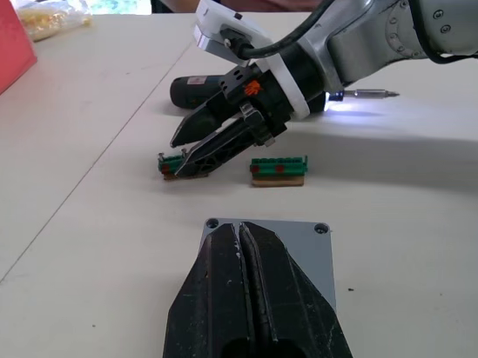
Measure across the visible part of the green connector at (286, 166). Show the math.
Real span ≈ 4.7 cm
Endpoints: (250, 169), (306, 165)
Apparent span = sqrt((306 - 250)^2 + (169 - 165)^2) = 56 px
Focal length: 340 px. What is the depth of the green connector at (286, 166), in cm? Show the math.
Distance = focal length * real span / apparent span = 340 * 4.7 / 56 = 28.5 cm
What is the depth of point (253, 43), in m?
0.251
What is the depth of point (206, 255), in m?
0.075
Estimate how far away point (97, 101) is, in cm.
44.5
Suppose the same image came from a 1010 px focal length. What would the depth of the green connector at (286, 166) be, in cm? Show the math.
Distance = focal length * real span / apparent span = 1010 * 4.7 / 56 = 84.8 cm
